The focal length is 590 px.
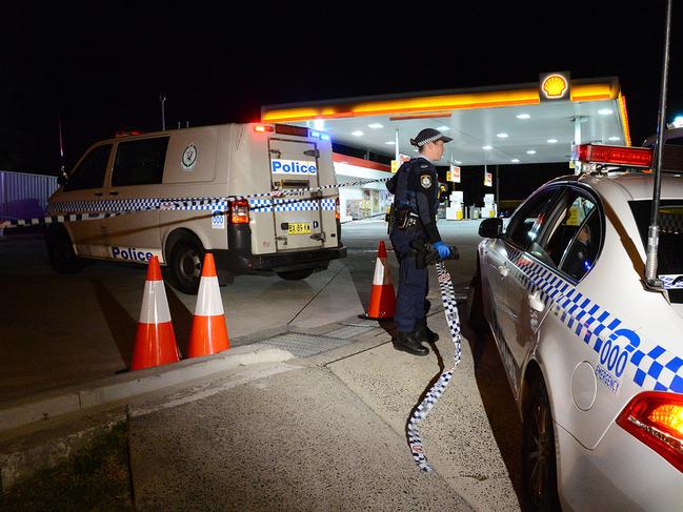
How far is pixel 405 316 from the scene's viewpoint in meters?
4.73

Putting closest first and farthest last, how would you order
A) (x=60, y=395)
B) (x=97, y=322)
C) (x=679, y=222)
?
1. (x=679, y=222)
2. (x=60, y=395)
3. (x=97, y=322)

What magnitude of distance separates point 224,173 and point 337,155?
18.8 metres

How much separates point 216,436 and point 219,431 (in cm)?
6

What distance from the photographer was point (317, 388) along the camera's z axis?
12.8 feet

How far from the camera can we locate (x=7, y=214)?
821 inches

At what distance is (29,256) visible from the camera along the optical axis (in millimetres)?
13094

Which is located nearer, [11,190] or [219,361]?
[219,361]

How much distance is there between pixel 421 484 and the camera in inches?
109

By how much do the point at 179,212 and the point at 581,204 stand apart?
5328 millimetres

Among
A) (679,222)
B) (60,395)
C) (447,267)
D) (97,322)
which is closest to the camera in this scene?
(679,222)

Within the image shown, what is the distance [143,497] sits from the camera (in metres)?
2.63

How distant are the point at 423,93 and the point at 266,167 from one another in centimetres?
1053

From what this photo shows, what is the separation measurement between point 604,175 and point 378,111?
1499 centimetres

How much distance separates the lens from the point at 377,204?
3731 cm

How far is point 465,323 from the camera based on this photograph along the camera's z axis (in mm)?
5828

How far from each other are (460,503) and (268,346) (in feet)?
7.56

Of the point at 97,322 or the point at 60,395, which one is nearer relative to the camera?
the point at 60,395

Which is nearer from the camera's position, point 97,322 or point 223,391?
point 223,391

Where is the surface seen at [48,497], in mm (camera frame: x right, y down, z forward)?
(-1351, 1118, 2707)

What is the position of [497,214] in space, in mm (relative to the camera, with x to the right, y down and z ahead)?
(9665, -2547, 36375)

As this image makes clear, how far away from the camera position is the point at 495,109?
57.7ft

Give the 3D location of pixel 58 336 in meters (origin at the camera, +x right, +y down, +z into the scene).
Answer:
(-2.71, 0.78, 5.61)
